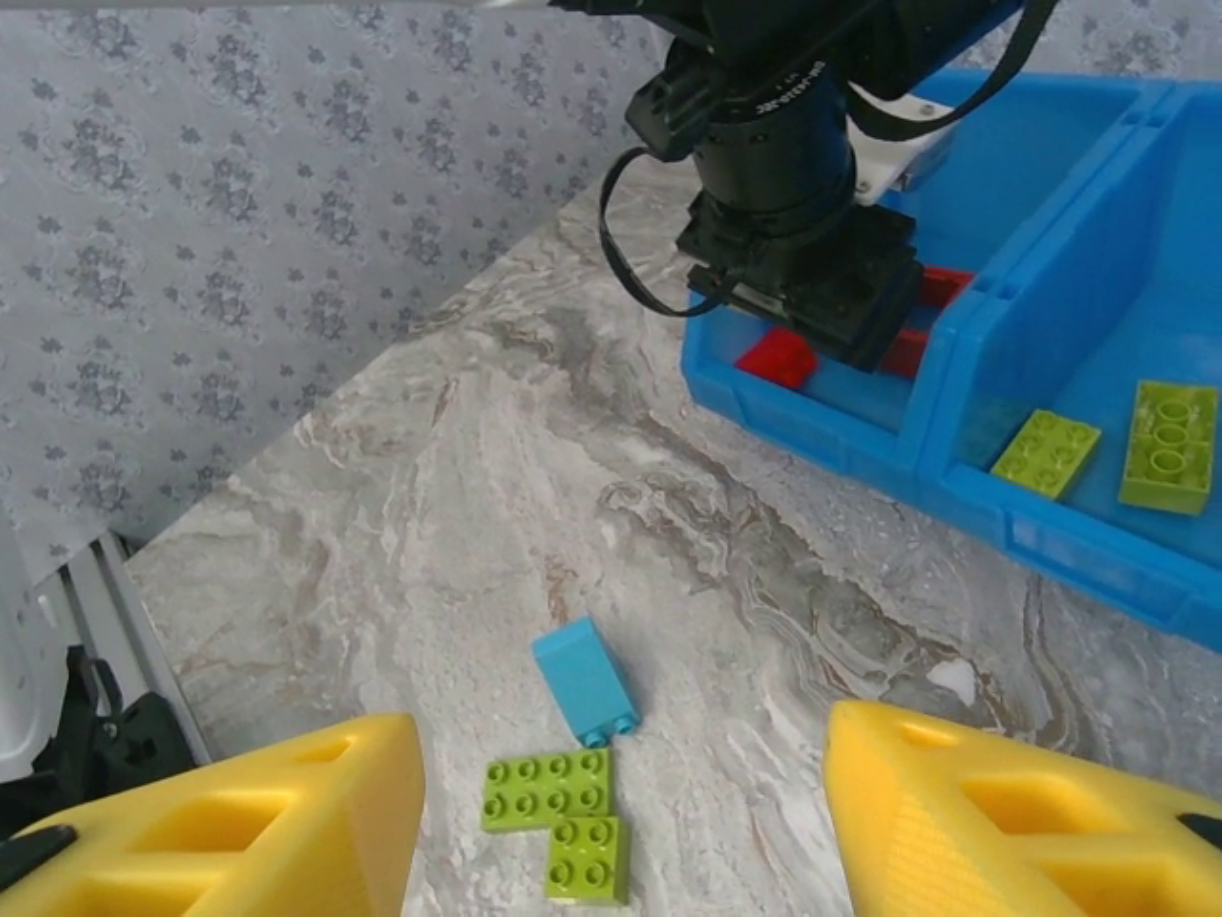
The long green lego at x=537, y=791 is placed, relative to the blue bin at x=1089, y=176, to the left in this shot.
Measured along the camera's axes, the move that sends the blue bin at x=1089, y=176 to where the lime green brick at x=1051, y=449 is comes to 0.7 cm to the left, 12.6 cm down and 1.9 cm forward.
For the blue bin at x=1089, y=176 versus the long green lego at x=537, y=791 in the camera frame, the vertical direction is up.
